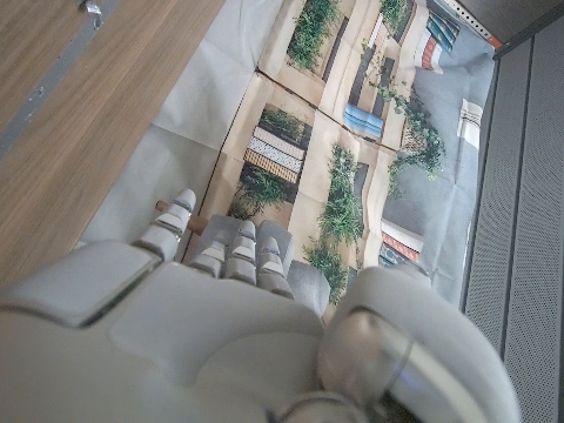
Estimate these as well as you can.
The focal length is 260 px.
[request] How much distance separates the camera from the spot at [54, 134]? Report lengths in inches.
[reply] Estimated at 11.3 in.
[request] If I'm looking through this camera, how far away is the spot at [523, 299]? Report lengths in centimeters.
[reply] Around 114.9 cm.
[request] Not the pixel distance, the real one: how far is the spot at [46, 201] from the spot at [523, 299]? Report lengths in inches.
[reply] Close to 65.1 in.
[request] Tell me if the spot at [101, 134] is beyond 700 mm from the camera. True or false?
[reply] false
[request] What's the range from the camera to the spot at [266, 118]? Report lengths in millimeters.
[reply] Close to 624 mm.
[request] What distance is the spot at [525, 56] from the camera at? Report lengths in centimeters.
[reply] 182.4 cm, roughly.
